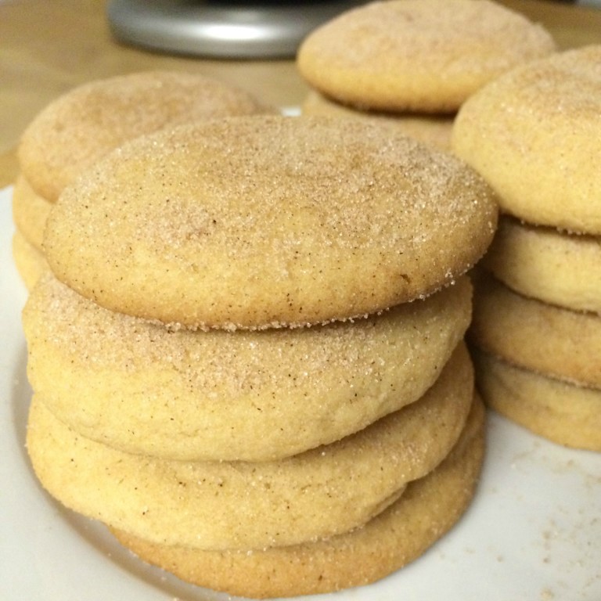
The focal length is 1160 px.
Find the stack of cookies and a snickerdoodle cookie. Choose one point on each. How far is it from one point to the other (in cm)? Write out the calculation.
Stack of cookies: pixel (262, 350), depth ≈ 18.9 cm
Snickerdoodle cookie: pixel (270, 222), depth ≈ 18.7 cm
Difference across the image ≈ 2.1 cm
Depth difference = 18.9 − 18.7 = 0.2 cm
Total distance = √(difference across the image² + depth difference²) = √(2.1² + 0.2²) = 2.1 cm
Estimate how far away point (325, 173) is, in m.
0.201
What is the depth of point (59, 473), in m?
0.205
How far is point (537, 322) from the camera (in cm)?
23.8
